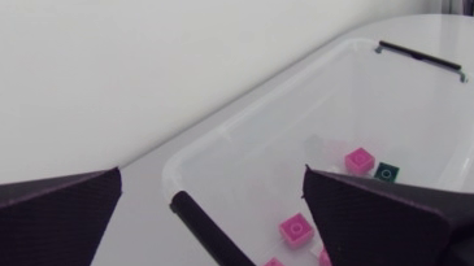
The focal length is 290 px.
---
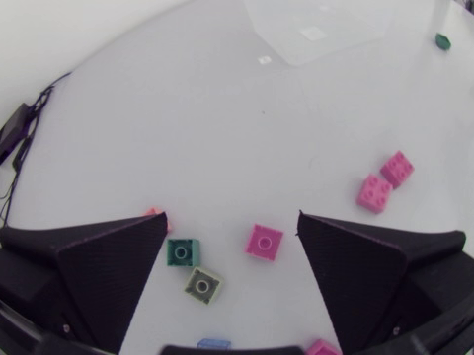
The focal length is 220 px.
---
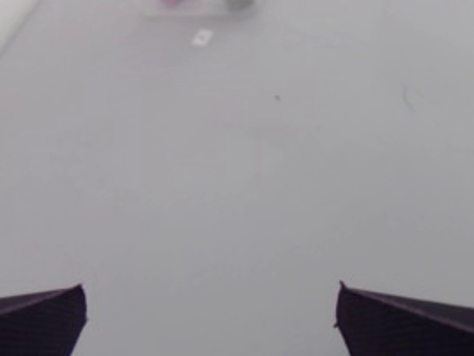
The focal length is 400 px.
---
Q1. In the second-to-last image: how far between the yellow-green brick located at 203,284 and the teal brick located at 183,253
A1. 4.3 cm

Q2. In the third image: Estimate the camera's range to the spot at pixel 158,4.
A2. 37.5 cm

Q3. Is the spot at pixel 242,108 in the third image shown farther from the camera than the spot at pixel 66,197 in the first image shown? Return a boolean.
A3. true

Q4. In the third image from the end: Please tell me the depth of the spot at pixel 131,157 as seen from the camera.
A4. 52.2 cm

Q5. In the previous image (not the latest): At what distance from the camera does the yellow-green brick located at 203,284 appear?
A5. 21.0 cm

